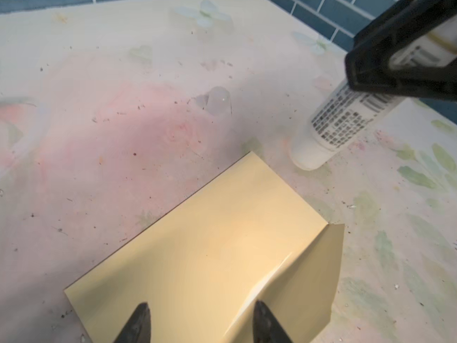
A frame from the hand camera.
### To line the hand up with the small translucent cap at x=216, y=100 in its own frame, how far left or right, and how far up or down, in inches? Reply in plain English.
In gripper coordinates, pointing the fingers straight at the small translucent cap at x=216, y=100 calls for a shift of 1.0in to the right and 1.1in up.

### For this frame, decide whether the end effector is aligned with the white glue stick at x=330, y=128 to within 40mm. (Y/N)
N

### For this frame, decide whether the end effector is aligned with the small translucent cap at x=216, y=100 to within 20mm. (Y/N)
N

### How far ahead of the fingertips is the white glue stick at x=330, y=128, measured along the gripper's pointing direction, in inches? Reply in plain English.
Projected onto the approach axis, the distance from the fingertips to the white glue stick at x=330, y=128 comes to 2.2in.

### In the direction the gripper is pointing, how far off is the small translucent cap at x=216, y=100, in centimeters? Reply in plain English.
The gripper's remaining advance to be level with the small translucent cap at x=216, y=100 is 26.9cm.

